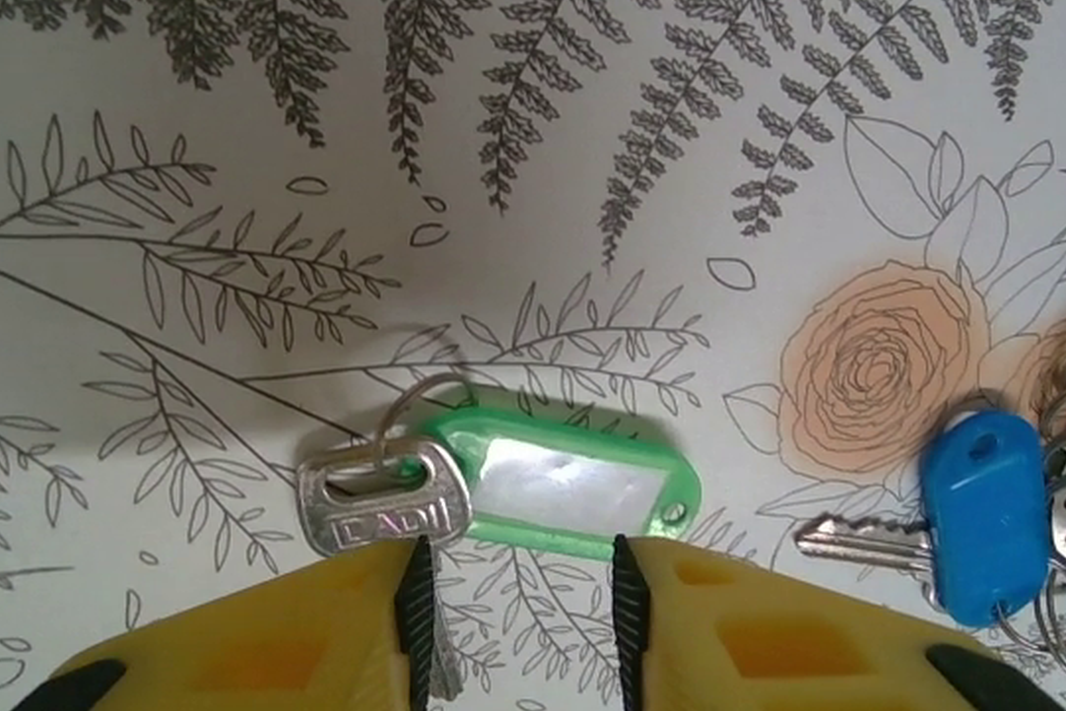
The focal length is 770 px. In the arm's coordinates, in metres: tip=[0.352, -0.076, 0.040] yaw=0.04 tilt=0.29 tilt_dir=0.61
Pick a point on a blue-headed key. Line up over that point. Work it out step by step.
Blue-headed key: pixel (980, 515)
Spot straight below the gripper: (486, 474)
Gap right in the picture ≈ 0.090 m
Gap up in the picture ≈ -0.021 m
Picture right, in the arm's axes = (cos(yaw), sin(yaw)) = (cos(0.04), sin(0.04)) = (0.999, 0.040)
Picture up, in the arm's axes = (-sin(yaw), cos(yaw)) = (-0.040, 0.999)
Move = gap right · picture right + gap up · picture up = 0.090 · (0.999, 0.040) + (-0.021) · (-0.040, 0.999) = (0.091, -0.017) m
Goal = tip + move = (0.352, -0.076) + (0.091, -0.017) = (0.443, -0.093) m
Length of the move = √(0.091² + (-0.017)²) = 0.093 m
Lined up before the move (within 0.02 m)? 0.093 ≥ 0.02, so no
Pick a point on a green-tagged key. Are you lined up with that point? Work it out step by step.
Green-tagged key: pixel (554, 495)
Spot straight below the gripper: (486, 474)
Gap right in the picture ≈ 0.011 m
Gap up in the picture ≈ -0.005 m
Picture right, in the arm's axes = (cos(yaw), sin(yaw)) = (cos(0.04), sin(0.04)) = (0.999, 0.040)
Picture up, in the arm's axes = (-sin(yaw), cos(yaw)) = (-0.040, 0.999)
Move = gap right · picture right + gap up · picture up = 0.011 · (0.999, 0.040) + (-0.005) · (-0.040, 0.999) = (0.011, -0.005) m
Goal = tip + move = (0.352, -0.076) + (0.011, -0.005) = (0.363, -0.081) m
Length of the move = √(0.011² + (-0.005)²) = 0.012 m
Lined up (within 0.02 m)? 0.012 < 0.02, so yes
